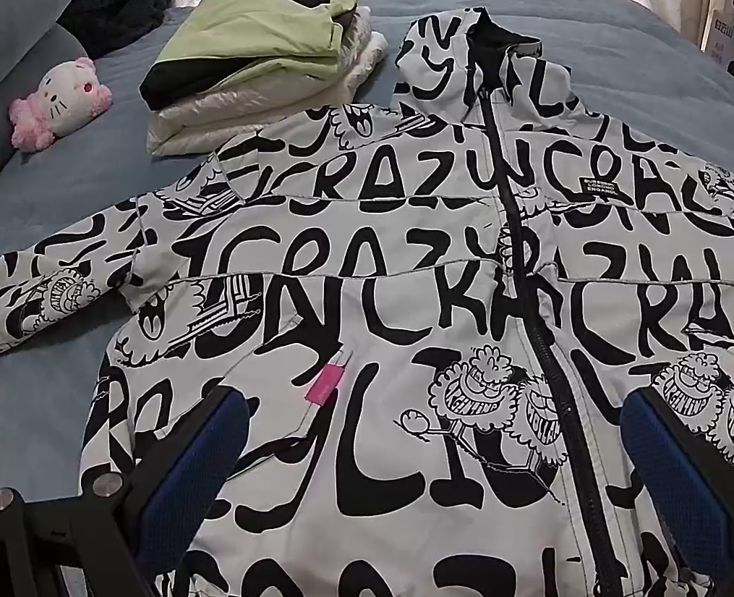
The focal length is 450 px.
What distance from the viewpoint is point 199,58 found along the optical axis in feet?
1.47

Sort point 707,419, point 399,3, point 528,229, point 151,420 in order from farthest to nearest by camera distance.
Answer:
point 399,3
point 528,229
point 151,420
point 707,419

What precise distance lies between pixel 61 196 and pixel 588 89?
799 mm

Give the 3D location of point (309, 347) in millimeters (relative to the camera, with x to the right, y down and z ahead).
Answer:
(-41, 35, 315)

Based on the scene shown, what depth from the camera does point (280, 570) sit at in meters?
0.19

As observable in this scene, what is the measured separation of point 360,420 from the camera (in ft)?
0.78

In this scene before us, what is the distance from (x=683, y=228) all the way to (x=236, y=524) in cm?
44.6

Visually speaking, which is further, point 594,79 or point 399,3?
point 399,3

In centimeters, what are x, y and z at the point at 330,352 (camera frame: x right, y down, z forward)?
(-2.6, 3.8, 31.0)

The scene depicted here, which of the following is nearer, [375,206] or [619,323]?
[619,323]

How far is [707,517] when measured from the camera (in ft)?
0.18

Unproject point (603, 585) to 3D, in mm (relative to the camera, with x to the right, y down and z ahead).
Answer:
(109, 146, 162)

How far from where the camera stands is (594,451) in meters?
0.22

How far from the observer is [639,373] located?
9.67 inches

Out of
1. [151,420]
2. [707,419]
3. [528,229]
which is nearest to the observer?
[707,419]

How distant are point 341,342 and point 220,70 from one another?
1.189 ft

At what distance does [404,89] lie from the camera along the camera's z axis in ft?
1.65

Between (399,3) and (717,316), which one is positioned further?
(399,3)

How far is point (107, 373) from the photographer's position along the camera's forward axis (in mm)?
293

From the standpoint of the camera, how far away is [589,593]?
0.529 feet

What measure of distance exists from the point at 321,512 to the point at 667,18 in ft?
4.76

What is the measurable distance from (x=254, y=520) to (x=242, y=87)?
45.3cm

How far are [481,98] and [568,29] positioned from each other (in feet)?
1.44
